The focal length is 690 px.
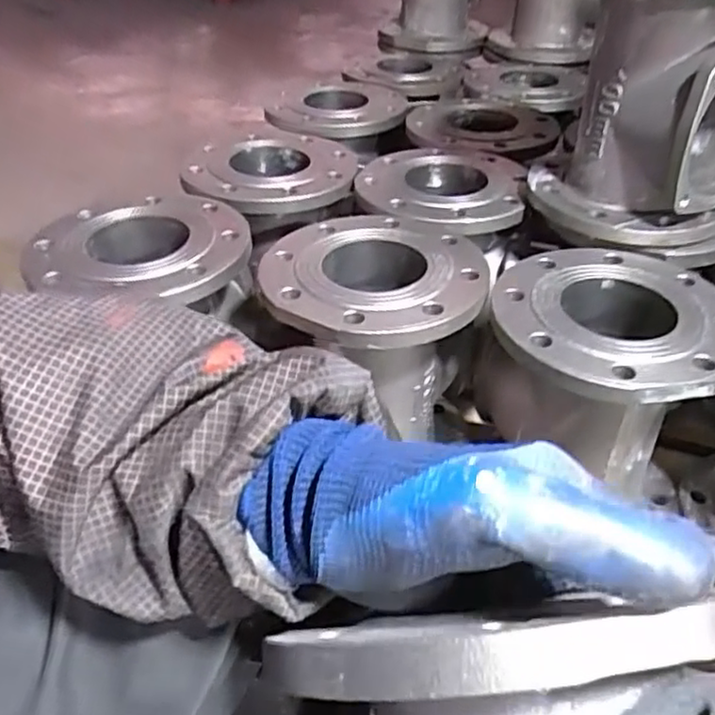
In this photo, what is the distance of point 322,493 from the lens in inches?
9.17

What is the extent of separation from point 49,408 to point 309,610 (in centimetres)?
12.4

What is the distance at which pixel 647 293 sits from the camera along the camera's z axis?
2.018 feet

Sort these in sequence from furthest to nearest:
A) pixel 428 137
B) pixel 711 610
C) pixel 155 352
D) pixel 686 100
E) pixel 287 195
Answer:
1. pixel 428 137
2. pixel 287 195
3. pixel 686 100
4. pixel 155 352
5. pixel 711 610

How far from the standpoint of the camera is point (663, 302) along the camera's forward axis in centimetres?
60.4

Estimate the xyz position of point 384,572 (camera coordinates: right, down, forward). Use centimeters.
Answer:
(0.9, 7.2, 23.1)

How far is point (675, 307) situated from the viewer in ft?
1.915

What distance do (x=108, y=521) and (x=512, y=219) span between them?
1.892 ft

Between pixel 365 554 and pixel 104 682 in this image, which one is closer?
pixel 365 554

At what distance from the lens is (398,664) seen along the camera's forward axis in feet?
0.707

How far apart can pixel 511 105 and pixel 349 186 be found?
14.32 inches

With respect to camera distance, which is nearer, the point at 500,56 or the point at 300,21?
the point at 500,56

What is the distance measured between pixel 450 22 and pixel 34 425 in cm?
113.3

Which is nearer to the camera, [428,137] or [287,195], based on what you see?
[287,195]

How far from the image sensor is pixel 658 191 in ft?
2.124

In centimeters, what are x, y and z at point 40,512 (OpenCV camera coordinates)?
(-11.3, 5.6, 25.5)

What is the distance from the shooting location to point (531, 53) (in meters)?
1.147

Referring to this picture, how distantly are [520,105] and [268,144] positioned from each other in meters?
0.399

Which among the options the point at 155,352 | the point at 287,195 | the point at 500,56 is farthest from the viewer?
the point at 500,56

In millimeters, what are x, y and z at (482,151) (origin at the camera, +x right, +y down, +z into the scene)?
(161, -264, 867)

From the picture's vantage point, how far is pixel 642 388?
0.496 m

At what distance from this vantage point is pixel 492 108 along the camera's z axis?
0.992 m

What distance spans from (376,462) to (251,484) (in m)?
0.046
